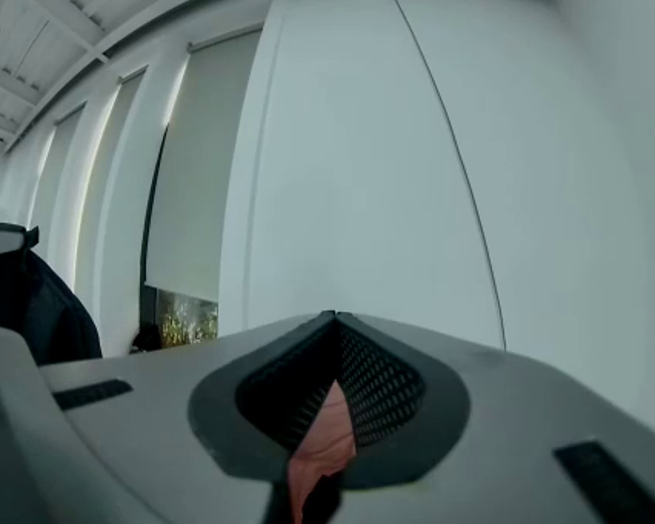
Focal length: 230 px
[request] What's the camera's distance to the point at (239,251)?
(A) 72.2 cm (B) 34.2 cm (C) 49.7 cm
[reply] A
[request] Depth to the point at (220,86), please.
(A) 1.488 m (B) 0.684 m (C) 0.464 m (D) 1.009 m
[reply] D
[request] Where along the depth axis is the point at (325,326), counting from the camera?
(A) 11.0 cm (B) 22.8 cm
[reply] A
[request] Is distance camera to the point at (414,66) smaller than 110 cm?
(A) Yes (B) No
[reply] A
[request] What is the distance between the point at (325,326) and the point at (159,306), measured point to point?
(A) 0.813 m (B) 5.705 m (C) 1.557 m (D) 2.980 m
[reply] C
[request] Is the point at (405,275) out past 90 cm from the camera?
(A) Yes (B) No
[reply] B
